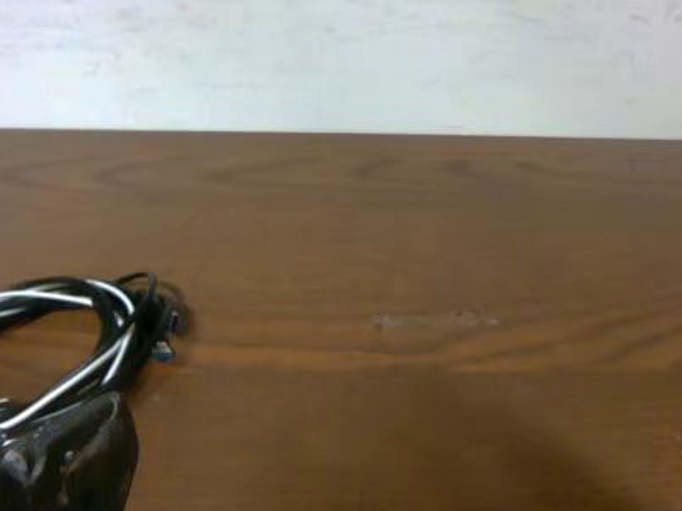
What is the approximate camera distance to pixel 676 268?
400mm

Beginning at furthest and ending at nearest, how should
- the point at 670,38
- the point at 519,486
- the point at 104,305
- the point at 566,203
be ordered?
the point at 670,38 → the point at 566,203 → the point at 104,305 → the point at 519,486

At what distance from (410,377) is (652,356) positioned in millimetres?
154

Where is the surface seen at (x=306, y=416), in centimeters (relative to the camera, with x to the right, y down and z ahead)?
(-1.8, 8.7, 30.5)

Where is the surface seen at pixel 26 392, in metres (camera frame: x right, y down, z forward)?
(-0.173, 0.076, 0.327)

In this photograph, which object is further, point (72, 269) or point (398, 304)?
point (72, 269)

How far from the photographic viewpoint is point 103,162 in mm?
564

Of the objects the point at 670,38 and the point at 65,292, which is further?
the point at 670,38

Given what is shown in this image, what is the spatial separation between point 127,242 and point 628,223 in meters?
0.411

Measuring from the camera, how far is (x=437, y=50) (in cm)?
55.8

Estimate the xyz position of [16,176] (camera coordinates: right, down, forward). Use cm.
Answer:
(-29.8, -7.3, 54.3)

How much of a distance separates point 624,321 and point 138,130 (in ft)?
1.716

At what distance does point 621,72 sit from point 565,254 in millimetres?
268

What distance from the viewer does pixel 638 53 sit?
0.544m

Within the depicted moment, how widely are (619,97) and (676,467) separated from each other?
0.437 m

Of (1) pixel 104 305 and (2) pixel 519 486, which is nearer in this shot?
(2) pixel 519 486

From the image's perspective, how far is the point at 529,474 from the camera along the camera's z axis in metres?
0.268

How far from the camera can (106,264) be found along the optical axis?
0.426 metres

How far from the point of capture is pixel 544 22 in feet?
1.758

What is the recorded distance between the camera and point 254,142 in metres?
0.599

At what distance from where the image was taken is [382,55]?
0.564 meters

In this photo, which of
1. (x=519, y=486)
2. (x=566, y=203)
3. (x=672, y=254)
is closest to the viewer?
(x=519, y=486)

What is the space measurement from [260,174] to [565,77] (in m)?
0.334
